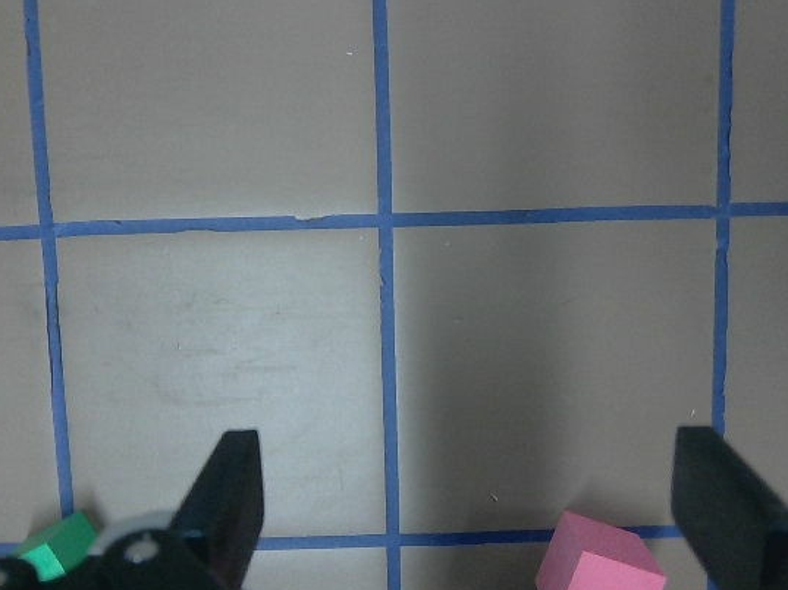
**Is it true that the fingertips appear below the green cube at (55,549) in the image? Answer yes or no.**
no

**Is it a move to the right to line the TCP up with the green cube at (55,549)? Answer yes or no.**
no

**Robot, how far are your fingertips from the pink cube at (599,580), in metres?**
approx. 0.344 metres

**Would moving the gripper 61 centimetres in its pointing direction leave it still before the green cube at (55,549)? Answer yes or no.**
no

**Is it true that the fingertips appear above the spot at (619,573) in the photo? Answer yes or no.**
yes

